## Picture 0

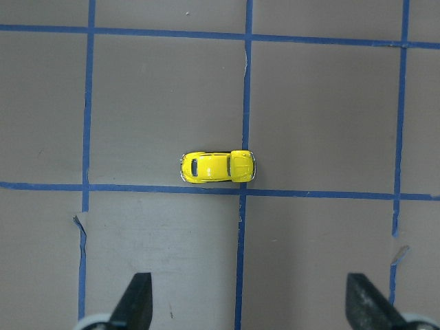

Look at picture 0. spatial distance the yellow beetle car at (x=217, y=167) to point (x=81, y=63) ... 26 cm
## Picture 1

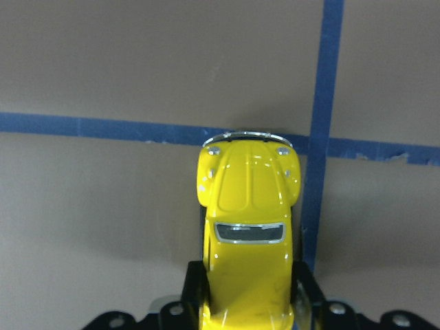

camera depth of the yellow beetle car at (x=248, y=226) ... 13 cm
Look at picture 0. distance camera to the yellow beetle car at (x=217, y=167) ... 45 cm
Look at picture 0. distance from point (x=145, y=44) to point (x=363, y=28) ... 34 cm
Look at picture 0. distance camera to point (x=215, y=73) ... 49 cm
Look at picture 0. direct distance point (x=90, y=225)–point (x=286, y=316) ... 34 cm
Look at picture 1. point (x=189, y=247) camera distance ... 17 cm
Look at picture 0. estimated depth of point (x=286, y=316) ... 50 cm
